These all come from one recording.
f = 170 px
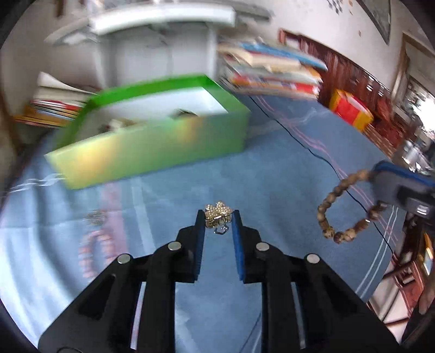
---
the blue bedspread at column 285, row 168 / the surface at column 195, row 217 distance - 15 cm.
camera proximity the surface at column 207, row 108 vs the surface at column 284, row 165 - The surface at column 284, row 165.
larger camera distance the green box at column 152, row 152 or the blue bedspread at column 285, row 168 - The blue bedspread.
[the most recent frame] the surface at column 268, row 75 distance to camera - 37 cm.
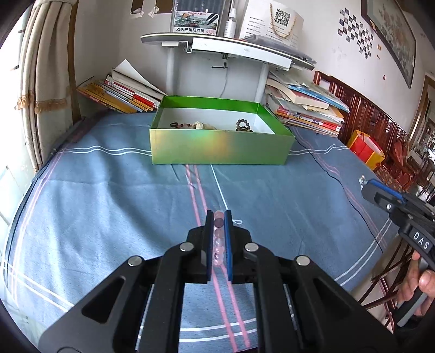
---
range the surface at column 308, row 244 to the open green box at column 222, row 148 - 22 cm.
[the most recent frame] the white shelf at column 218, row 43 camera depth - 28 cm.
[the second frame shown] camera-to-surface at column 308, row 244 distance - 21 cm.
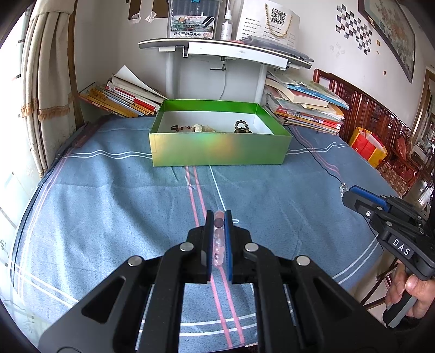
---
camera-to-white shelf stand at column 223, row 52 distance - 30 cm.
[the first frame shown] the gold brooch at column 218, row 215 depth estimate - 12 cm.
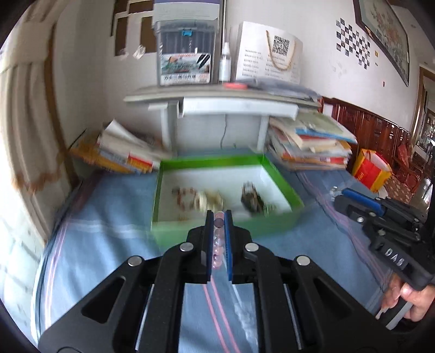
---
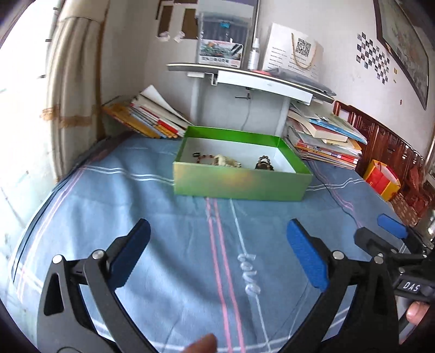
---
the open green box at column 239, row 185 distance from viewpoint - 31 cm.
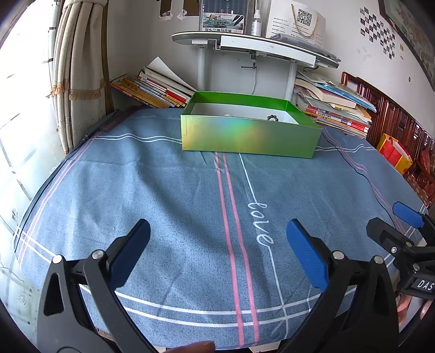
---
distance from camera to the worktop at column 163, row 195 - 22 cm.
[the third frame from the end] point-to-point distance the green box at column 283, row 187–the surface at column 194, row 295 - 28 cm.
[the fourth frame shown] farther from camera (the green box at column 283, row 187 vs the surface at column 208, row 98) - The green box at column 283, row 187.
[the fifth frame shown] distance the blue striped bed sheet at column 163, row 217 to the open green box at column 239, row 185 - 15 cm.
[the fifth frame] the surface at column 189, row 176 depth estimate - 29 cm.
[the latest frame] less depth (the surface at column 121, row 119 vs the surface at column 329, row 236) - The surface at column 329, row 236.
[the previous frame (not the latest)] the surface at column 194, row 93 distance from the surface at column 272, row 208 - 44 cm.
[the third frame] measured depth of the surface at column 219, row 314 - 13 cm.
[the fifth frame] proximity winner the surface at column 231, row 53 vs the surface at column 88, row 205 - The surface at column 88, row 205.
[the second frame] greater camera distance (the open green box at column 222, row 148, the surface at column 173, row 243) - The open green box at column 222, row 148.
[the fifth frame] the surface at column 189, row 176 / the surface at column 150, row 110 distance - 28 cm.
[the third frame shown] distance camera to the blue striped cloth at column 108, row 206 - 22 cm.
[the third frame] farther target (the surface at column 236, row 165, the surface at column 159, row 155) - The surface at column 236, row 165.
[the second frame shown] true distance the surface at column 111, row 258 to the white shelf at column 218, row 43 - 42 cm.
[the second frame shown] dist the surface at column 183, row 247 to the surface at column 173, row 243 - 13 cm.
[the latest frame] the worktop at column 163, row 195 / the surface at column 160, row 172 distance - 6 cm.
